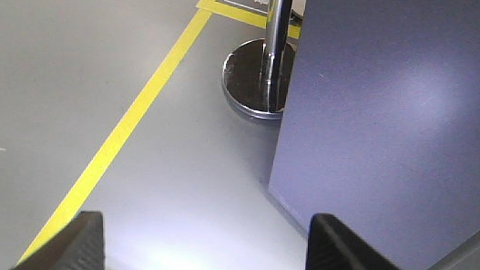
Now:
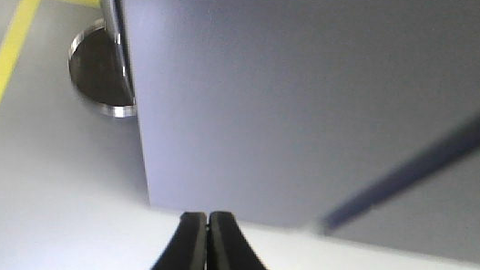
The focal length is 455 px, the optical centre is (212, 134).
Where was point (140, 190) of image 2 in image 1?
[263, 181]
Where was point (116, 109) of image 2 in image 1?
[255, 111]
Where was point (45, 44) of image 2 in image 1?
[207, 51]
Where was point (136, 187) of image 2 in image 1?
[260, 178]
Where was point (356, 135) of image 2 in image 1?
out of view
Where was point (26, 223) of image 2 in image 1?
[163, 185]
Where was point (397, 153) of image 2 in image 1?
out of view
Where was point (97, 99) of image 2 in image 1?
[240, 101]
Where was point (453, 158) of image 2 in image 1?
out of view
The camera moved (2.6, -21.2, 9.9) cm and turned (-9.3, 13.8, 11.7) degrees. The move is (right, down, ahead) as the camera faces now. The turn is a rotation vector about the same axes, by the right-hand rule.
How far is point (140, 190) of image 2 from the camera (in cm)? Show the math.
Same point in image 1: (263, 181)
Lens distortion: small
Corrected for the turn = (263, 181) rotated by (9.3, -13.8, -11.7) degrees = (154, 107)
Shift in y = 107 - 190 = -83 px
Pixels from centre = 107 - 134 = -27 px
Depth = (focal length * move down - pixels from centre * move ahead) / shift = (455 * (-21.2) - (-27) * 9.9) / (-83) = (-9646 - (-267.3)) / (-83) = -9378.7 / (-83) = 113.0 cm
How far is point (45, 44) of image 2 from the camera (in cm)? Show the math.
Same point in image 1: (207, 51)
Lens distortion: small
Corrected for the turn = (207, 51) rotated by (9.3, -13.8, -11.7) degrees = (66, -18)
Shift in y = -18 - 44 = -62 px
Pixels from centre = -18 - 134 = -152 px
Depth = (focal length * move down - pixels from centre * move ahead) / shift = (455 * (-21.2) - (-152) * 9.9) / (-62) = (-9646 - (-1504.8)) / (-62) = -8141.2 / (-62) = 131.3 cm
